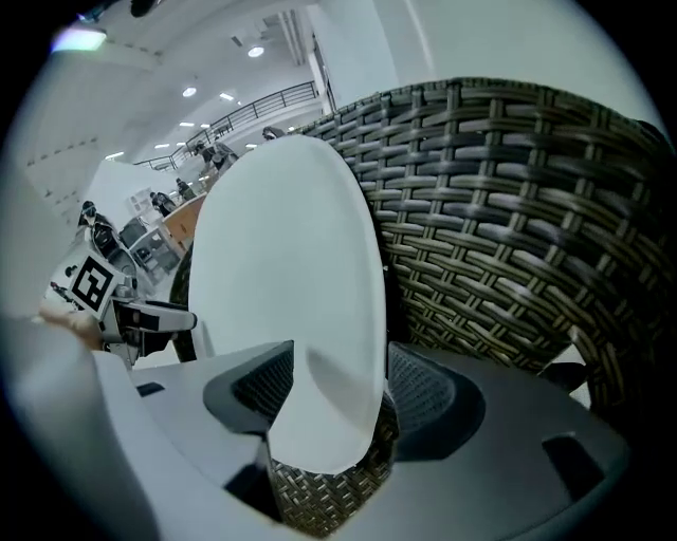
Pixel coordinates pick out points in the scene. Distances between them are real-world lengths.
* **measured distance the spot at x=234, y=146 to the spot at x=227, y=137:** 0.42 m
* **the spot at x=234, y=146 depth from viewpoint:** 4.30 m
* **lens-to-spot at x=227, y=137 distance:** 4.07 m
